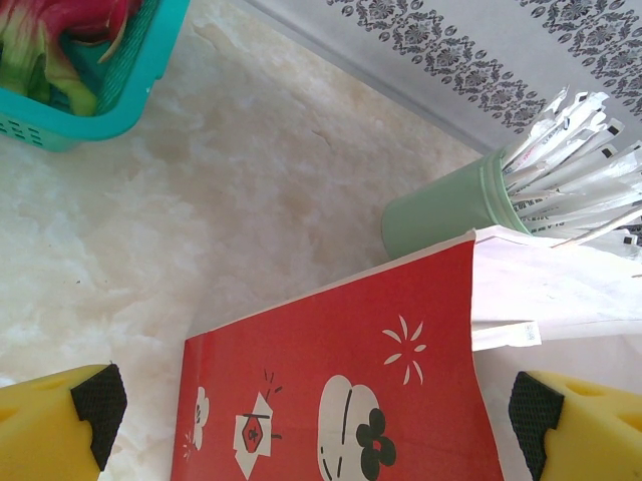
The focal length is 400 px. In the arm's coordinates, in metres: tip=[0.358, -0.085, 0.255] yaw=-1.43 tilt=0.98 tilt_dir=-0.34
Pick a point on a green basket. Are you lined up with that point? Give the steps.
Green basket: at (121, 80)
Where the gripper would land if lowered vertically: (123, 390)
Offset right in the image ≈ -0.050 m
Offset up in the image ≈ 0.185 m
Image right, in the arm's axes = (cos(yaw), sin(yaw)) = (cos(-1.43), sin(-1.43)) = (0.140, -0.990)
Image up, in the arm's axes = (-sin(yaw), cos(yaw)) = (0.990, 0.140)
Move = offset right · image right + offset up · image up = -0.050 · (0.140, -0.990) + 0.185 · (0.990, 0.140) = (0.176, 0.075) m
Target = tip + move = (0.358, -0.085) + (0.176, 0.075) = (0.534, -0.010) m
Length of the move = √(0.176² + 0.075²) = 0.191 m
Lined up (within 0.02 m)? 0.191 ≥ 0.02, so no
